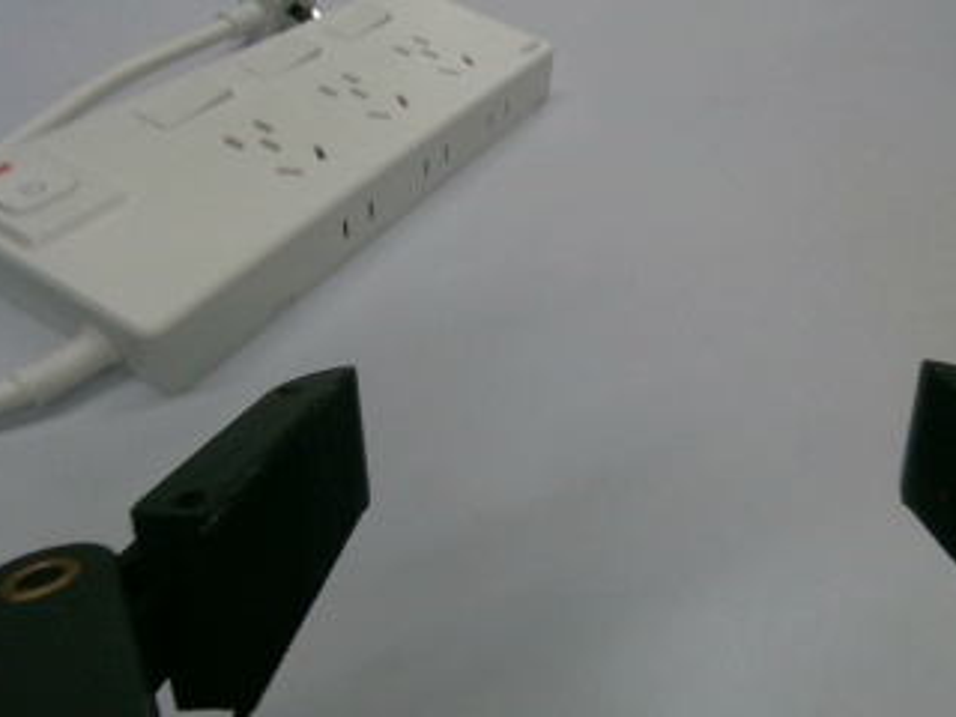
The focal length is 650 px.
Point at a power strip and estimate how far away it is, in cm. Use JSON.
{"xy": [156, 222], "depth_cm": 18.0}
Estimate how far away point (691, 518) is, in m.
0.176
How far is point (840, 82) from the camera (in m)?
0.374
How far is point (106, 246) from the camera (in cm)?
17.2
